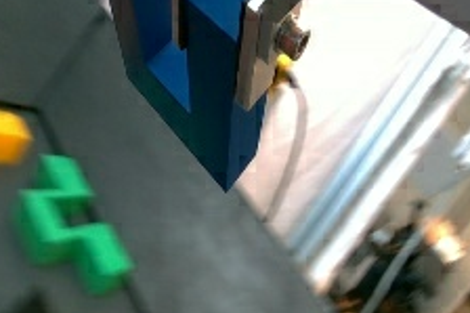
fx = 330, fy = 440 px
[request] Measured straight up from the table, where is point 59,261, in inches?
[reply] 0.0
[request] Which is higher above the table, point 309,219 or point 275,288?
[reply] point 309,219
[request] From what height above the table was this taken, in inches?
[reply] 11.5
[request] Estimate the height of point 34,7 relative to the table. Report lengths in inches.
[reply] 4.0
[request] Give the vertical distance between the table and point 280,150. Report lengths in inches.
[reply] 8.3
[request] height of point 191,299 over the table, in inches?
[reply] 1.8
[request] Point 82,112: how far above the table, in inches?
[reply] 1.7
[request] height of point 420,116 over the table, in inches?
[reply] 14.9
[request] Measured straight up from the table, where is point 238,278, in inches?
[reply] 3.5
